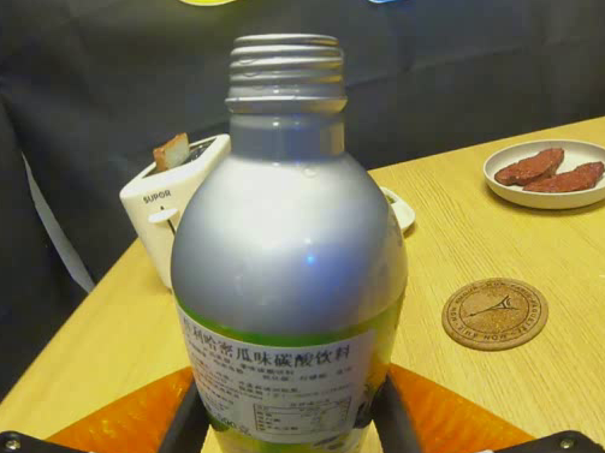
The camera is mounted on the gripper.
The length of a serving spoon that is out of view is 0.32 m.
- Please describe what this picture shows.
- A gripper with orange fingers is positioned at a silver bottle on a wooden table, with a toaster, a round coaster and a dish of food nearby.
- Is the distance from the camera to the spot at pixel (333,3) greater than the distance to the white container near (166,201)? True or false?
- true
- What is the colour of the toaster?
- White
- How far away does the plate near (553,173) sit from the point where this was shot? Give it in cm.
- ~49.6 cm
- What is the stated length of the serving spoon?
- 0.32 m
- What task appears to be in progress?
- The gripper appears to be grasping or handling a bottle.
